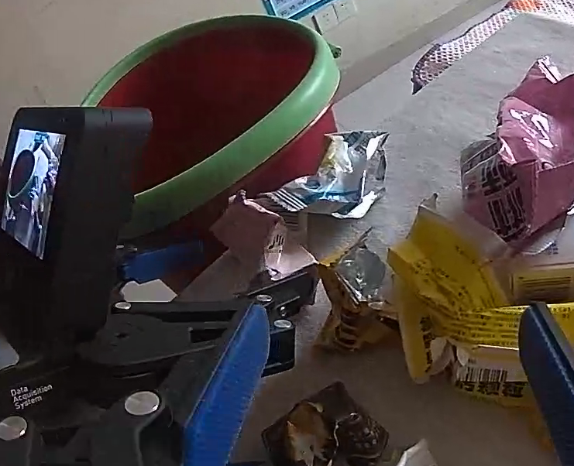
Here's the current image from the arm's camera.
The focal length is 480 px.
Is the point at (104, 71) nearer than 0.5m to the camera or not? No
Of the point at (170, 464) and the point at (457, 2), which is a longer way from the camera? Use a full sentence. When the point at (170, 464) and the point at (457, 2) are compared by camera distance, the farther is the point at (457, 2).
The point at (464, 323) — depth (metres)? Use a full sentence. From the lens, the point at (464, 323) is about 0.178m away.
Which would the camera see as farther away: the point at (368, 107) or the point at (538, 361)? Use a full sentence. Of the pair the point at (368, 107) and the point at (538, 361), the one farther out is the point at (368, 107).
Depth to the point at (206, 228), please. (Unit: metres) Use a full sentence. From the lens, the point at (206, 228) is about 0.305m away.
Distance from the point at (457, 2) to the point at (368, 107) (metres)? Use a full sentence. As the crow flies, the point at (368, 107) to the point at (457, 2) is 0.681m.
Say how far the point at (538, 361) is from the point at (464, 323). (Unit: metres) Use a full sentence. The real-world distance between the point at (538, 361) and the point at (464, 323) is approximately 0.091m.
